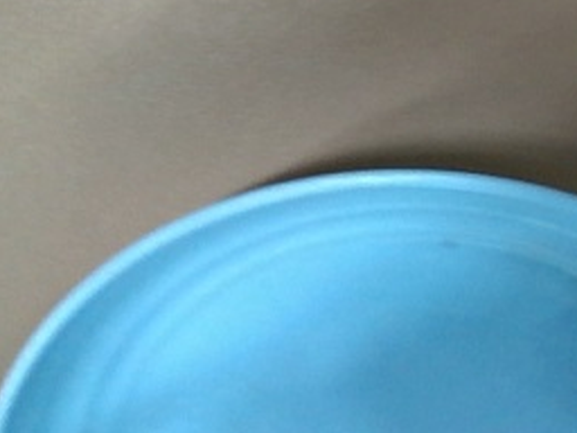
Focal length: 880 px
1. Is there a blue plate in this image? (Y/N)
Y
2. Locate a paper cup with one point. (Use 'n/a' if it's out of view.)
n/a
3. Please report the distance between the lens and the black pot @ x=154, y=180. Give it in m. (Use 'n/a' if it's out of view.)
n/a
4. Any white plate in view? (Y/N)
N
5. Estimate the distance that separates point x=526, y=298 and point x=485, y=84. Give it in m.
0.045
